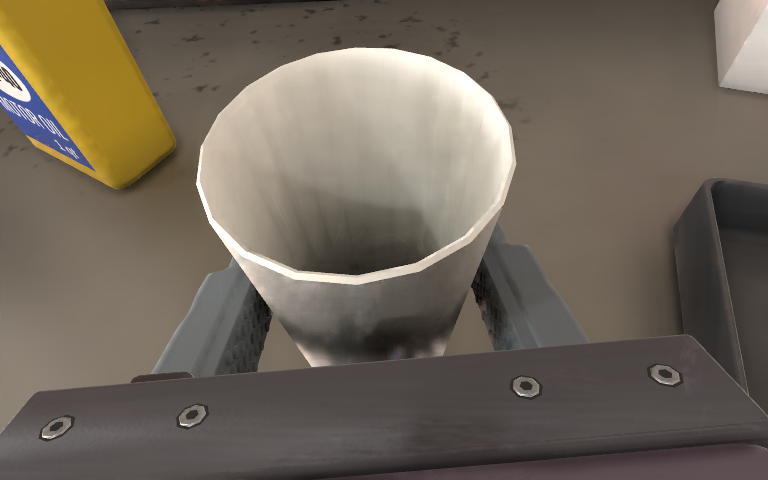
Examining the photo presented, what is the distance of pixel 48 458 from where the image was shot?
65 mm

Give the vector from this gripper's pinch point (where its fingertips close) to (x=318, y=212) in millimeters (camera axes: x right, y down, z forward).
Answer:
(-18, -10, 1)

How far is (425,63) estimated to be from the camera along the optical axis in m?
0.13

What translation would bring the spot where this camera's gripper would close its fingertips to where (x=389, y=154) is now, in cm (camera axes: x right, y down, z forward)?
(0.7, -2.9, -0.7)

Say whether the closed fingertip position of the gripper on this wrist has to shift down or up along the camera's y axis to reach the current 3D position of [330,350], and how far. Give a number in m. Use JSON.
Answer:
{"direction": "down", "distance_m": 0.027}

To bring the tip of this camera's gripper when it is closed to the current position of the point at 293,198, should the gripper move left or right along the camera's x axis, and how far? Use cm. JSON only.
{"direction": "left", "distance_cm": 2.5}

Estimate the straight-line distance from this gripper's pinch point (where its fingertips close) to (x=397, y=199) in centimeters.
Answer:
1.9

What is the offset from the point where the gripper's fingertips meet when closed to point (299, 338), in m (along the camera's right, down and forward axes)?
(-0.017, 0.025, -0.045)

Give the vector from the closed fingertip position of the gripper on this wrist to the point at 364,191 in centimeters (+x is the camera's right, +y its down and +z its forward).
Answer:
(-0.2, -1.8, 0.4)

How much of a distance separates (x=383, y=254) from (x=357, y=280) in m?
0.11

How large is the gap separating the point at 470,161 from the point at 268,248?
0.07 m

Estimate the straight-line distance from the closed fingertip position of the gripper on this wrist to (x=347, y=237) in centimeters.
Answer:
1.9

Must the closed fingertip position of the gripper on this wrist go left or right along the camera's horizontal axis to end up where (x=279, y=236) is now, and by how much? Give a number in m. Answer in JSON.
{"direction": "left", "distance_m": 0.029}

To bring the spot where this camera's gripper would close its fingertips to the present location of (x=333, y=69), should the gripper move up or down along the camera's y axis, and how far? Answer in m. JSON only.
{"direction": "up", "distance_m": 0.051}

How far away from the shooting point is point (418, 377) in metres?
0.07

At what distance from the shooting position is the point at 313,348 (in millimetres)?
120

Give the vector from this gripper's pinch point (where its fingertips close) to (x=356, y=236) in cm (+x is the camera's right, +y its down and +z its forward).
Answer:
(-0.6, -0.2, 1.8)

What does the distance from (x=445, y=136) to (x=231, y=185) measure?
0.06 m

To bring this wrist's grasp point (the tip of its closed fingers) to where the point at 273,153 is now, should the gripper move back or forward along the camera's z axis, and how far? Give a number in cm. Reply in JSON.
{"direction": "back", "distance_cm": 2.6}

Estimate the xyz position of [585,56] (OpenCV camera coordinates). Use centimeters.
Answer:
(16.8, -15.3, 38.4)
